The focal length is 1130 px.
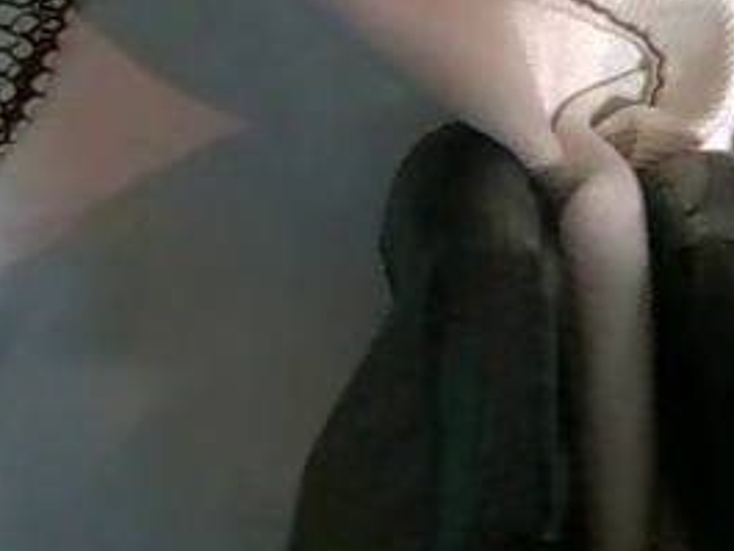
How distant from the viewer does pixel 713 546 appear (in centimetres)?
6.4

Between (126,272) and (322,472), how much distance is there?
55 mm

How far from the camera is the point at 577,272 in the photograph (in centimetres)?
7.5

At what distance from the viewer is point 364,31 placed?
3.40 inches

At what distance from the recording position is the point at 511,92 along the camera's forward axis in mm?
81

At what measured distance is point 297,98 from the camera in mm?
104

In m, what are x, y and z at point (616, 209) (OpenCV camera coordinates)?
(0.017, -0.005, 0.076)

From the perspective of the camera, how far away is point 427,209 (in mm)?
78

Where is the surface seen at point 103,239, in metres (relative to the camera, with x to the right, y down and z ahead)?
(-0.026, -0.004, 0.117)

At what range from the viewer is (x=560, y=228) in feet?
0.252

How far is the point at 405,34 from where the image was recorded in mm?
84

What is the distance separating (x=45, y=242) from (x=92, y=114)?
0.045ft

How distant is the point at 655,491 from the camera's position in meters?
0.071

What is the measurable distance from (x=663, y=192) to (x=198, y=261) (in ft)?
0.166

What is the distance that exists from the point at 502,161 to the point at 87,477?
0.184 ft

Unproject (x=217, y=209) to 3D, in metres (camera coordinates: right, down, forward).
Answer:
(-0.015, -0.007, 0.112)

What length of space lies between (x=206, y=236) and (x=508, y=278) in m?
0.051

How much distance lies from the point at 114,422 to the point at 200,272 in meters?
0.016
